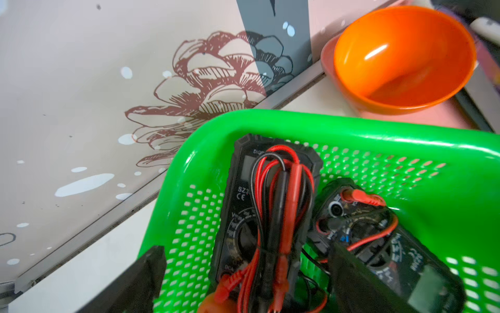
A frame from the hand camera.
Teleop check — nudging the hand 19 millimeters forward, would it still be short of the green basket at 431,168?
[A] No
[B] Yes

B

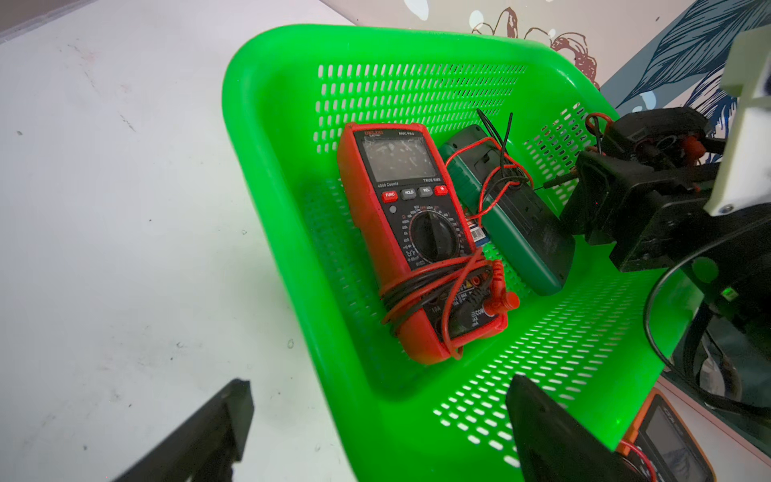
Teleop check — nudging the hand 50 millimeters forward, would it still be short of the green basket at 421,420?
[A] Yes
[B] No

B

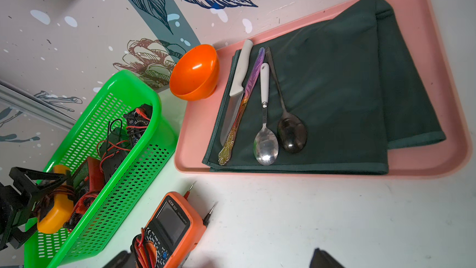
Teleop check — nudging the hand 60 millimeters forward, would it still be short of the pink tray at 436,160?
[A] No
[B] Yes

B

